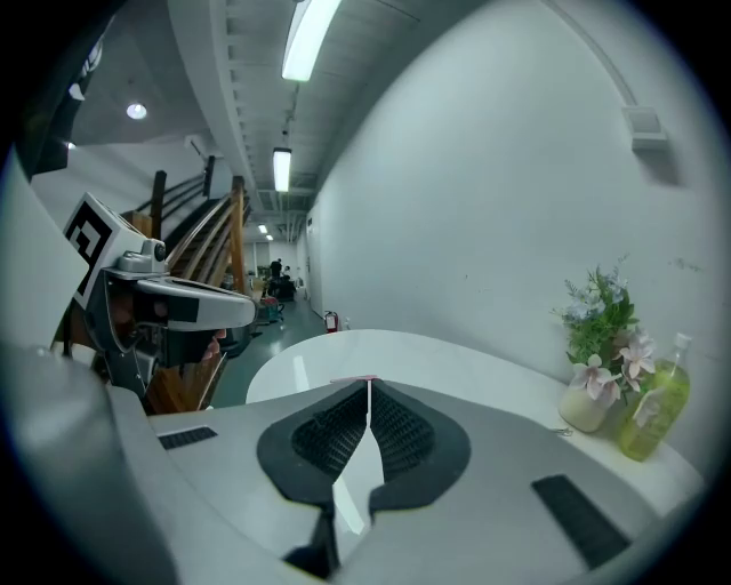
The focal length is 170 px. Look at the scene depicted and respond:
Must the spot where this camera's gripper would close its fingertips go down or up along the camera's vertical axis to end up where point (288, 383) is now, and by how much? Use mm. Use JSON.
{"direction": "down", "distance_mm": 148}

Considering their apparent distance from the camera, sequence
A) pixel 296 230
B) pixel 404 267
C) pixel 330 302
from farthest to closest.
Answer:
1. pixel 296 230
2. pixel 330 302
3. pixel 404 267

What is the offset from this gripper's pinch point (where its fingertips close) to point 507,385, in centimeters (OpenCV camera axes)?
(32.3, 15.1, 20.8)

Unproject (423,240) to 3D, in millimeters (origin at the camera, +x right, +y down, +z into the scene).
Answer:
(221, -246, 705)

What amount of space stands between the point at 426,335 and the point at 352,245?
102.3 centimetres

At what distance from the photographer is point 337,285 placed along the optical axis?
1.961m

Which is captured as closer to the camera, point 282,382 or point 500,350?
point 282,382

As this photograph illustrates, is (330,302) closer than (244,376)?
No

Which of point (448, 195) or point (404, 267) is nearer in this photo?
point (448, 195)

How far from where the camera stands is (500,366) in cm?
39.0

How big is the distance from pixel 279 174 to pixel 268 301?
2111 mm

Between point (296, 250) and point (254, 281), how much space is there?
1.416m

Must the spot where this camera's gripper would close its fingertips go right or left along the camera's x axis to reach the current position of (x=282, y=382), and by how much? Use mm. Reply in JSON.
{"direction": "left", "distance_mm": 205}

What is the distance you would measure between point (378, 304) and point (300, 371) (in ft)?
2.509

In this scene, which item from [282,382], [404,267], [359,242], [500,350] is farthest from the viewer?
[359,242]

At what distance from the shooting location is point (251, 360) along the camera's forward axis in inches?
69.06

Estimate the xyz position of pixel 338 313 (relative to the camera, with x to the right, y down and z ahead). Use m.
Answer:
(-0.395, 0.190, 2.055)

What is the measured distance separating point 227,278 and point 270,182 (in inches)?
79.28

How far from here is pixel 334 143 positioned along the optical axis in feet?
5.800

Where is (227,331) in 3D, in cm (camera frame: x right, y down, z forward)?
(-169.1, 40.1, 167.5)

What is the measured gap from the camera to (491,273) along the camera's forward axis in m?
0.456

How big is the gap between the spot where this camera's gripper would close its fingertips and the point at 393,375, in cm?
32.7

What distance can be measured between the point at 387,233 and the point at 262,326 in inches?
115.58

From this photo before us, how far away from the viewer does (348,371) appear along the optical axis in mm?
416

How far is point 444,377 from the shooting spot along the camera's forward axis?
0.378 m

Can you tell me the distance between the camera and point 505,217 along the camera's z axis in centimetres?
38.9

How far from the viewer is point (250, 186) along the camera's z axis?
7.889ft
